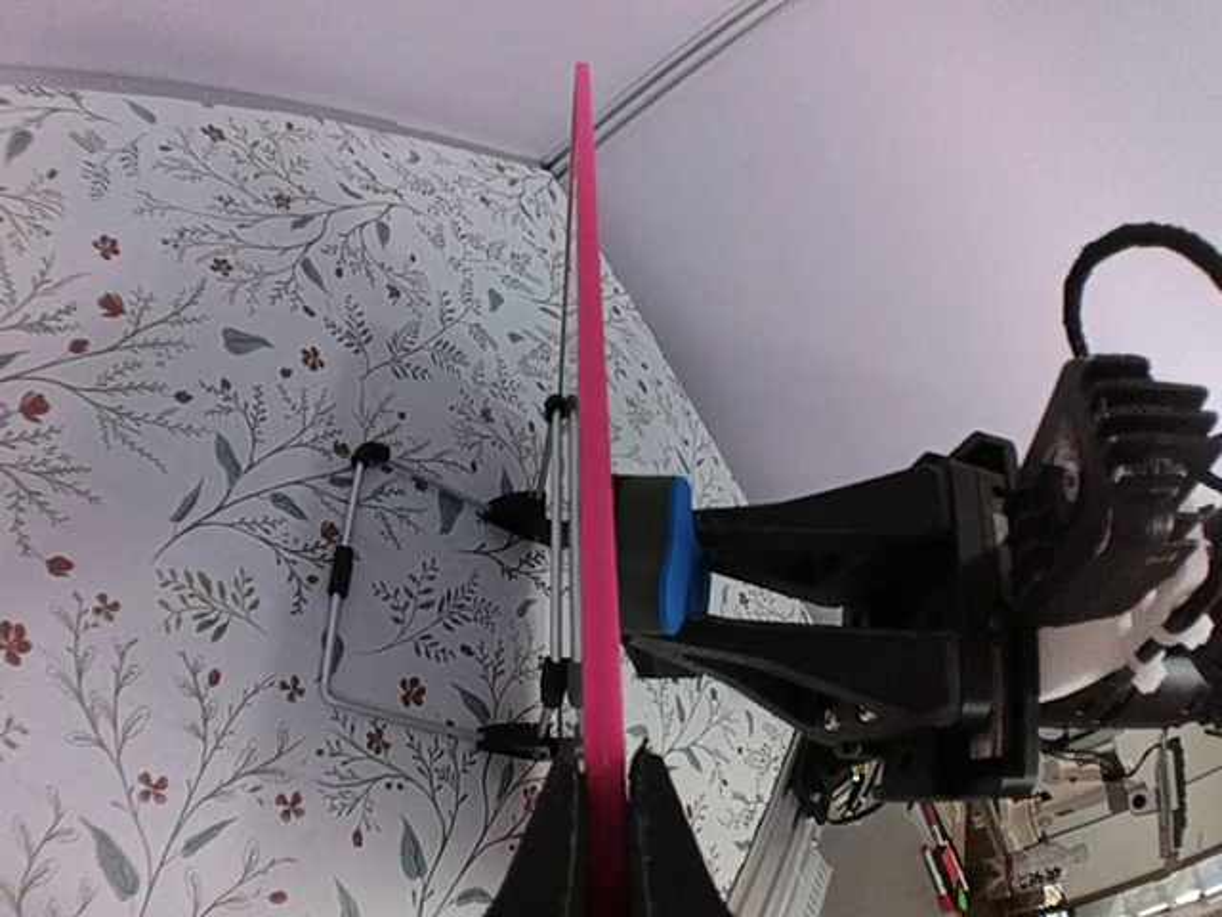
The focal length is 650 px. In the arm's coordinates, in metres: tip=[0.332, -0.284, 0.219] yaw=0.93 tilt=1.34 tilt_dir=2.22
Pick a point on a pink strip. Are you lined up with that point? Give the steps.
Pink strip: at (600, 583)
Spot straight below the gripper: (203, 825)
Gap right in the picture ~ -0.007 m (measured in the arm's xy plane; from this camera angle, the point appears right of the landing spot)
Gap up in the picture ~ 0.032 m
Picture right, in the arm's axes = (cos(yaw), sin(yaw)) = (cos(0.93), sin(0.93)) = (0.598, 0.802)
Picture up, in the arm's axes = (-sin(yaw), cos(yaw)) = (-0.802, 0.598)
Move = gap right * picture right + gap up * picture up = -0.007 * (0.598, 0.802) + 0.032 * (-0.802, 0.598) = (-0.030, 0.014) m
Target = tip + move = (0.332, -0.284) + (-0.030, 0.014) = (0.302, -0.270) m
Distance to move = sqrt((-0.030)**2 + 0.014**2) = 0.033 m
Lined up (within 0.02 m)? 0.033 >= 0.02, so no
